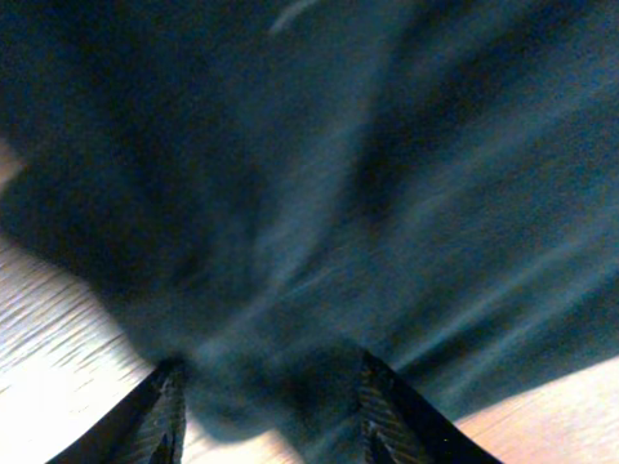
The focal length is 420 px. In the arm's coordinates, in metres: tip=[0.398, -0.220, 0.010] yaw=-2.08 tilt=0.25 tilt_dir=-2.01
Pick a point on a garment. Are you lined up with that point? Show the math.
Garment: at (335, 178)
Where the gripper would land: (256, 336)
Gap right in the picture ≈ 0.018 m
Gap up in the picture ≈ 0.041 m
Picture right, in the arm's axes = (cos(yaw), sin(yaw)) = (cos(-2.08), sin(-2.08)) = (-0.487, -0.873)
Picture up, in the arm's axes = (-sin(yaw), cos(yaw)) = (0.873, -0.487)
Move = gap right * picture right + gap up * picture up = 0.018 * (-0.487, -0.873) + 0.041 * (0.873, -0.487) = (0.027, -0.036) m
Goal = tip + move = (0.398, -0.220) + (0.027, -0.036) = (0.425, -0.256) m
Distance to move = sqrt(0.027^2 + (-0.036)^2) = 0.045 m
Lined up (within 0.02 m)? 0.045 >= 0.02, so no
